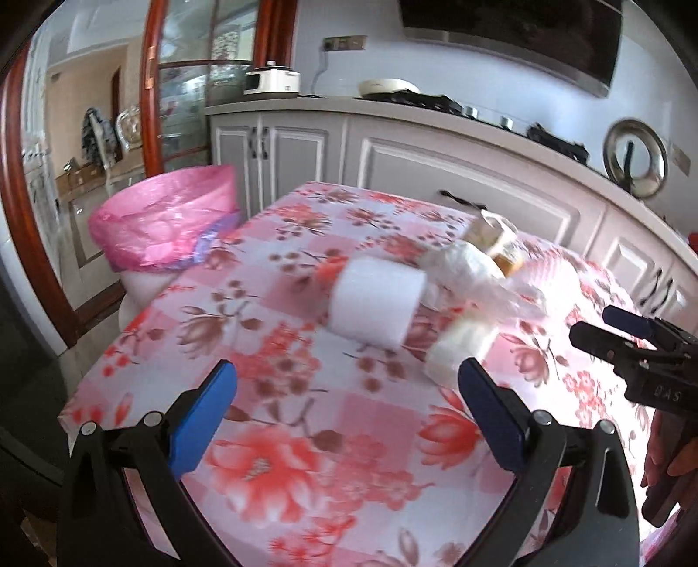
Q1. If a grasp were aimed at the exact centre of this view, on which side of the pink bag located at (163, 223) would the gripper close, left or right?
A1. Right.

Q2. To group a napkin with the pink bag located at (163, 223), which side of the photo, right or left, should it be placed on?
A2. Left.

